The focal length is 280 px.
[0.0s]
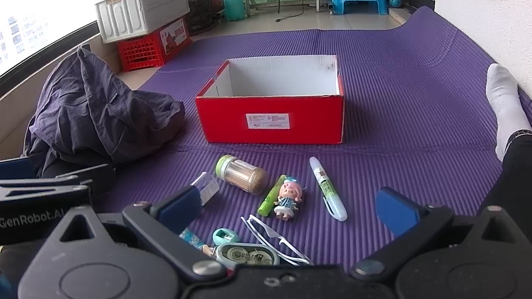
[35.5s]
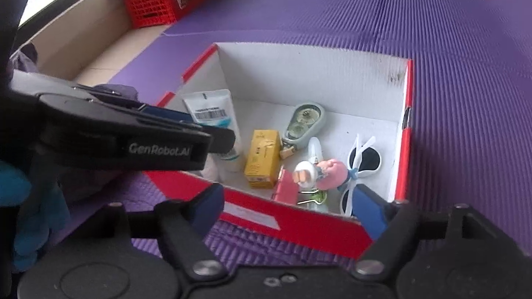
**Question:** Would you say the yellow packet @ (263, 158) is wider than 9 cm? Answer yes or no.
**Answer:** no

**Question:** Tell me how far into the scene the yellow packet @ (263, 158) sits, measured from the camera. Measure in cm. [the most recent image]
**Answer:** The yellow packet @ (263, 158) sits about 32.3 cm away.

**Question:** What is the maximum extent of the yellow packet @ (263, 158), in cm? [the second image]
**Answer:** Looks like 7.5 cm.

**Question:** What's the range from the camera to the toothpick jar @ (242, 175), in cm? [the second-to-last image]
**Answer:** Roughly 42.6 cm.

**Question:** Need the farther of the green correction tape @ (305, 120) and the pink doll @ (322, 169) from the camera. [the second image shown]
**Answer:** The green correction tape is the more distant one.

